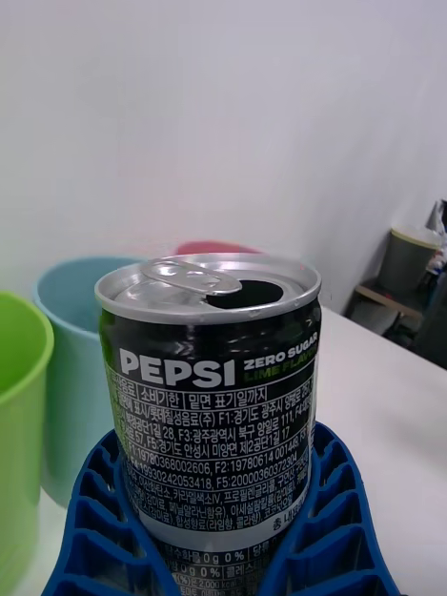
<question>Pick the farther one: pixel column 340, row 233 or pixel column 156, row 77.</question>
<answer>pixel column 340, row 233</answer>
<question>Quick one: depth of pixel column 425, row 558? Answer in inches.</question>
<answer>15.7in</answer>
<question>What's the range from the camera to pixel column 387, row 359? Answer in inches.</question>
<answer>32.2in</answer>
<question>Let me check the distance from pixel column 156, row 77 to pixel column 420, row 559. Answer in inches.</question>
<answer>25.0in</answer>
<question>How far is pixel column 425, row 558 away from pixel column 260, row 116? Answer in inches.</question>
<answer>25.9in</answer>
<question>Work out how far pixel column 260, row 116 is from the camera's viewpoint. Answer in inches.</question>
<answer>25.2in</answer>
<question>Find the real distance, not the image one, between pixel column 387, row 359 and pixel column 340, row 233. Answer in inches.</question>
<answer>18.4in</answer>
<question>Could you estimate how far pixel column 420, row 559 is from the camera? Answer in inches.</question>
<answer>15.6in</answer>
